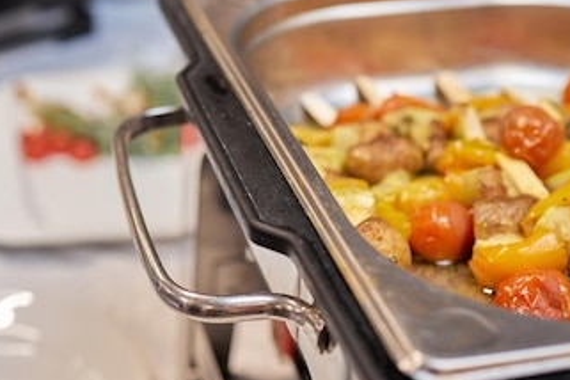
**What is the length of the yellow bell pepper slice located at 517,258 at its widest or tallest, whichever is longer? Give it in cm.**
4.4 centimetres

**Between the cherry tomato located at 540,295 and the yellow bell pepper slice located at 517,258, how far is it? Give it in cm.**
3.3 centimetres

